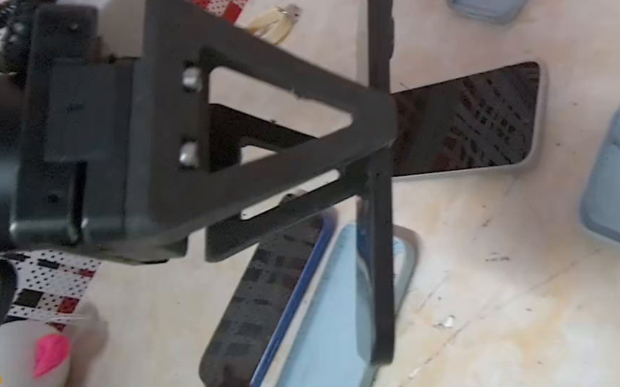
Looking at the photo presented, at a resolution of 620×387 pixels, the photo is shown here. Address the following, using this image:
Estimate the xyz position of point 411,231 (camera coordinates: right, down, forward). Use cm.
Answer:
(6.8, 2.4, 32.4)

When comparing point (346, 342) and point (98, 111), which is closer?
point (98, 111)

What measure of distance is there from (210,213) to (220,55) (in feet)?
0.147

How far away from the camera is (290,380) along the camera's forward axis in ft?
1.187

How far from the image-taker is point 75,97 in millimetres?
153

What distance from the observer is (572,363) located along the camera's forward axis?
0.700ft

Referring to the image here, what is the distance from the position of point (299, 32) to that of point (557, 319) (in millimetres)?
414

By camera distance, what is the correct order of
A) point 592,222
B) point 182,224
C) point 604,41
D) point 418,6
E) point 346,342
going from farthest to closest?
point 418,6, point 346,342, point 604,41, point 592,222, point 182,224

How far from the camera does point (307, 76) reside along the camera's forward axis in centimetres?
16.3

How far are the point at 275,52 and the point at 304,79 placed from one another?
0.039 feet

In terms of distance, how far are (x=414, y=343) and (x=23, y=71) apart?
21.8 cm

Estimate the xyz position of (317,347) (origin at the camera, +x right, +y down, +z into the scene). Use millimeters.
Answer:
(9, 96, 351)

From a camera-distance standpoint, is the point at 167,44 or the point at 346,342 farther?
the point at 346,342

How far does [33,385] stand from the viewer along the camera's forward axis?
0.563m

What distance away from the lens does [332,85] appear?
0.537ft

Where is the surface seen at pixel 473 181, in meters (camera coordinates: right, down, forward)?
(0.103, -0.006, 0.297)

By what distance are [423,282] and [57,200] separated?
205 millimetres

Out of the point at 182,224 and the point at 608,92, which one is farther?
the point at 608,92

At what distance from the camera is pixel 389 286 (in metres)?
0.170

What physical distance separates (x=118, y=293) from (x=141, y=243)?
0.496m

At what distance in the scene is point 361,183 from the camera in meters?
0.184

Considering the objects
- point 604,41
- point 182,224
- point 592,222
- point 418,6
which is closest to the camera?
point 182,224

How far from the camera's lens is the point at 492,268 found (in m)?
0.264
